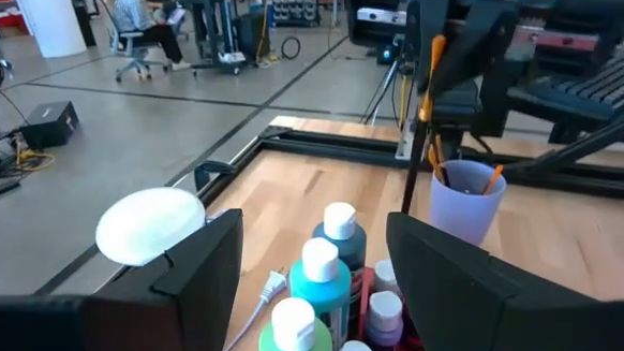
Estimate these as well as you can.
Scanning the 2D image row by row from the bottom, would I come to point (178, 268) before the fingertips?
Yes.
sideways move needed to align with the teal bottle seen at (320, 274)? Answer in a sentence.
The left-right offset of the teal bottle seen at (320, 274) with respect to the end effector is 0.6 inches to the right.
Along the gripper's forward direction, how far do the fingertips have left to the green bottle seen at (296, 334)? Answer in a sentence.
The along-axis distance from the fingertips to the green bottle seen at (296, 334) works out to 2.5 inches.
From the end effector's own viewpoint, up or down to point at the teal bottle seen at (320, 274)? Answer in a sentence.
In image space, the end effector points at the teal bottle seen at (320, 274) after moving down.
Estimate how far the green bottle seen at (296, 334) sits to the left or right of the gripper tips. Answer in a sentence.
The left-right offset of the green bottle seen at (296, 334) with respect to the end effector is 0.1 inches to the left.
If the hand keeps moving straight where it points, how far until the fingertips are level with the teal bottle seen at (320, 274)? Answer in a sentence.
The teal bottle seen at (320, 274) lies ahead of the gripper tips, along the gripper axis, by 4.7 inches.
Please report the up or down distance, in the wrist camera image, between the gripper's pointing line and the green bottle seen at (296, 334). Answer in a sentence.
On the wrist cam picture, the green bottle seen at (296, 334) is away from where the fingers aim, vertically, by 4.4 inches down.
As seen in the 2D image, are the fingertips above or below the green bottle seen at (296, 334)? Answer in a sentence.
The fingertips appear above the green bottle seen at (296, 334) in the 2D image.
